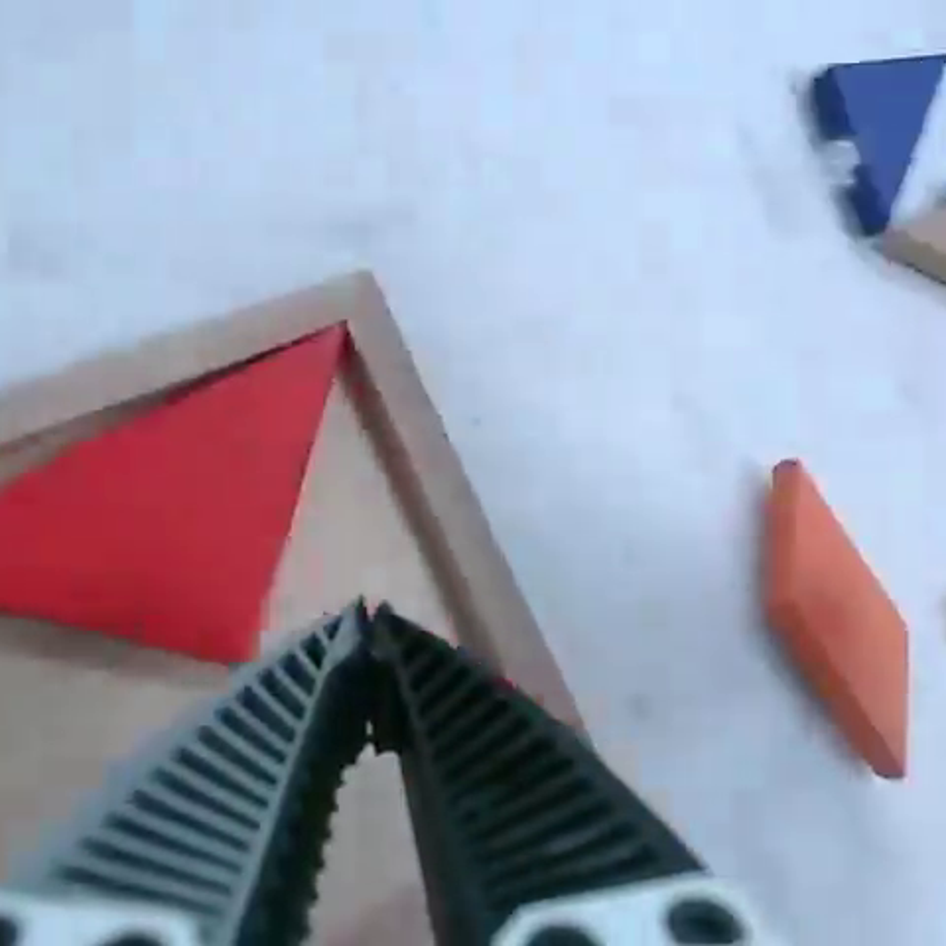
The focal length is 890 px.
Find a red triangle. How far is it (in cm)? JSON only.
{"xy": [121, 525], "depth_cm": 14.9}
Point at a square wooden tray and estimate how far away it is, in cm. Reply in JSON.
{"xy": [446, 503], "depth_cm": 17.0}
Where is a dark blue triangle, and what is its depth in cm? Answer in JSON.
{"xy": [881, 117], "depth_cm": 21.7}
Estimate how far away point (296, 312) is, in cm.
16.9
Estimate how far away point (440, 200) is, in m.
0.185
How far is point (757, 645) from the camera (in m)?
0.187
